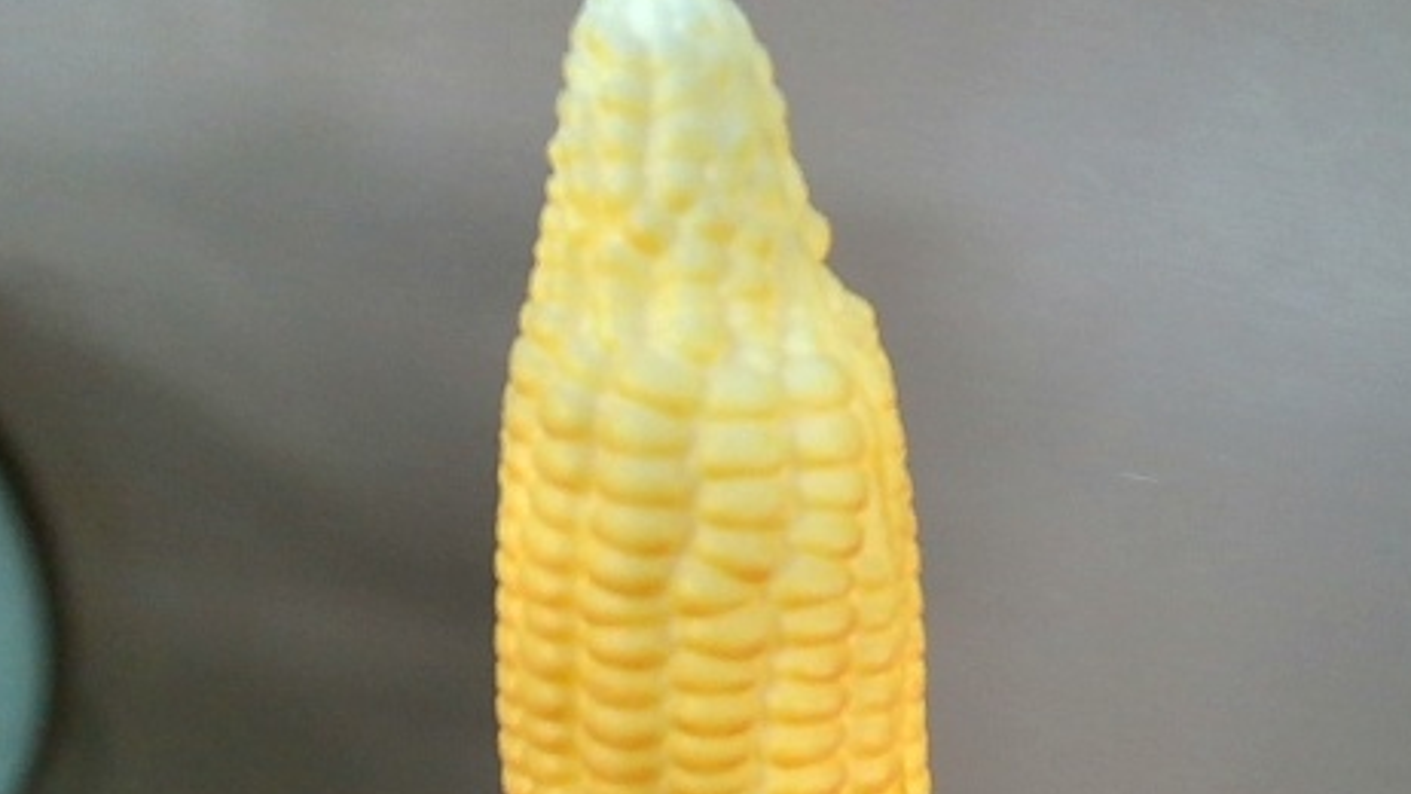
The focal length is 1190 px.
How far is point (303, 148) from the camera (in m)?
0.357
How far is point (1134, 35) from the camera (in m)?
0.327
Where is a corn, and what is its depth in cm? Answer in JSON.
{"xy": [710, 603], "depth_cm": 10.0}
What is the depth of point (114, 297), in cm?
37.3
